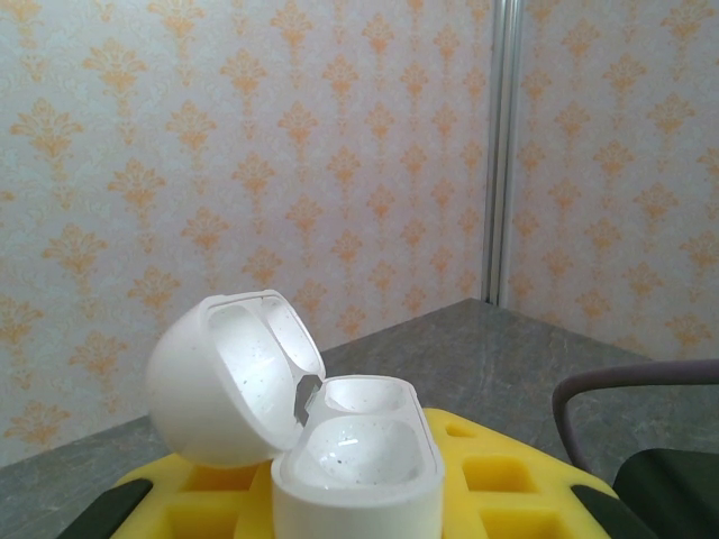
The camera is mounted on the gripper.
For this image, determine the depth of the spot at pixel [376, 48]. [metres] approx. 0.645 metres
Estimate how far from the lens the spot at pixel [689, 302] is. [metres] approx. 0.645 metres
distance camera the spot at pixel [535, 357]
[metres] approx. 0.660 metres
